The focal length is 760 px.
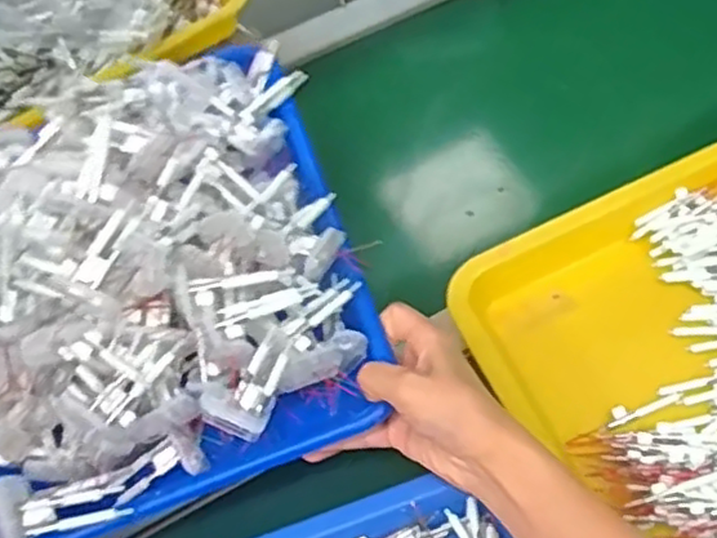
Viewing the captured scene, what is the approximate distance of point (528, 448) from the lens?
374mm

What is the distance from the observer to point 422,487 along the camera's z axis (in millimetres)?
426

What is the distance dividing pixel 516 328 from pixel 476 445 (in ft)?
0.480

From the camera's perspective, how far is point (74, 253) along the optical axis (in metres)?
0.441

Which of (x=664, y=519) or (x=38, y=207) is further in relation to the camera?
(x=38, y=207)

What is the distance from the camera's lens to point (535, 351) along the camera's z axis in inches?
19.68

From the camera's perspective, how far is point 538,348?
501 millimetres

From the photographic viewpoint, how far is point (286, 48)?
73.9cm

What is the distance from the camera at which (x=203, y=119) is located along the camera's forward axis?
528 millimetres

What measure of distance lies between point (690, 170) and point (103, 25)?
0.485m

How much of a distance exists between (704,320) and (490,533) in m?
0.203

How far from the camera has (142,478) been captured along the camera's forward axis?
452mm

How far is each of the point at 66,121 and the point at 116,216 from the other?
10.4 centimetres

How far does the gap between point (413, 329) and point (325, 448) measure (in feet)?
0.273

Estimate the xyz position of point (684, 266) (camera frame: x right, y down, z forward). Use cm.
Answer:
(22.6, -0.2, 49.3)

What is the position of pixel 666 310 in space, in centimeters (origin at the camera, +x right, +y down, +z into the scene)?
(21.2, 2.8, 48.9)

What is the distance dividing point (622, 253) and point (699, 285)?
0.058 m

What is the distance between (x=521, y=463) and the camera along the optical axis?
0.373m

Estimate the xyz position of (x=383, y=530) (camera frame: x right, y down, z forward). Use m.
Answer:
(0.016, 0.154, 0.436)
